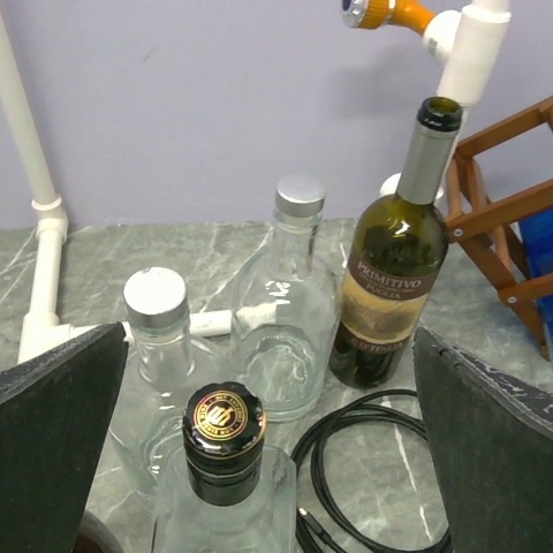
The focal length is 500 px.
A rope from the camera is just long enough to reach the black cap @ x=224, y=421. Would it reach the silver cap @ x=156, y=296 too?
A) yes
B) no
B

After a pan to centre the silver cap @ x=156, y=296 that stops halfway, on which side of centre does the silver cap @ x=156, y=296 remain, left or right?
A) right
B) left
B

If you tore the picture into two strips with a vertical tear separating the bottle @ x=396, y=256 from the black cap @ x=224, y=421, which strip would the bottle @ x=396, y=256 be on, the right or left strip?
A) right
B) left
A

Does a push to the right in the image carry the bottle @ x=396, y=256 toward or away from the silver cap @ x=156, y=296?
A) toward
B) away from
B

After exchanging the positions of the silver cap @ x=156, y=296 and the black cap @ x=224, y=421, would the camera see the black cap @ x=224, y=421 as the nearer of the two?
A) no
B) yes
A

